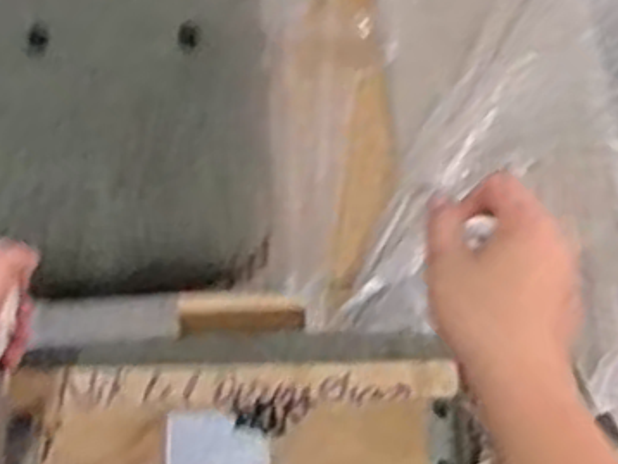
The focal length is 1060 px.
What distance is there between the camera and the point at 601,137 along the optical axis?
106.6 centimetres

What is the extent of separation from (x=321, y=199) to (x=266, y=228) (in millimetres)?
66

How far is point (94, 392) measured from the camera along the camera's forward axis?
78.5cm

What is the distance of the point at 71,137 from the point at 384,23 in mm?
383

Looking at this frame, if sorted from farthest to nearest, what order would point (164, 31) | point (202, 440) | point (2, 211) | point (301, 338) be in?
1. point (164, 31)
2. point (2, 211)
3. point (301, 338)
4. point (202, 440)

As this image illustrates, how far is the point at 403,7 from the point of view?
3.905 feet

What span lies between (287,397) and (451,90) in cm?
46.0

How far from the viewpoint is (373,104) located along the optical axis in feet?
3.58

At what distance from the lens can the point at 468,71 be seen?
3.683ft

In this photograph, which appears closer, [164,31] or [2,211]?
[2,211]

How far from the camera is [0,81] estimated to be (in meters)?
1.04

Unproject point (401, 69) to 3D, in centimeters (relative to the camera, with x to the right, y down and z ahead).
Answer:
(9.9, -17.3, 112.7)

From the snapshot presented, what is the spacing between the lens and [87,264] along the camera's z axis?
0.92 meters

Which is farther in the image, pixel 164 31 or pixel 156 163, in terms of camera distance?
pixel 164 31

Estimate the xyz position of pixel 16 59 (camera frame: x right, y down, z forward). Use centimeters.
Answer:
(-28.7, -17.0, 105.9)

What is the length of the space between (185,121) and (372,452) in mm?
404

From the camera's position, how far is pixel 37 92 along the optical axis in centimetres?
103.1

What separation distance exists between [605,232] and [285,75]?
36.1 cm

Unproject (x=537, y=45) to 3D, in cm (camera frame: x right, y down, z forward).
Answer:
(25.0, -20.4, 114.6)

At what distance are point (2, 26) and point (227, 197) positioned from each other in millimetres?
313

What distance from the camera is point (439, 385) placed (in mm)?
771

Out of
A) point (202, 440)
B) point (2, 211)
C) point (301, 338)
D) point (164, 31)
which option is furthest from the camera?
point (164, 31)

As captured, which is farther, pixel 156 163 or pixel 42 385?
pixel 156 163
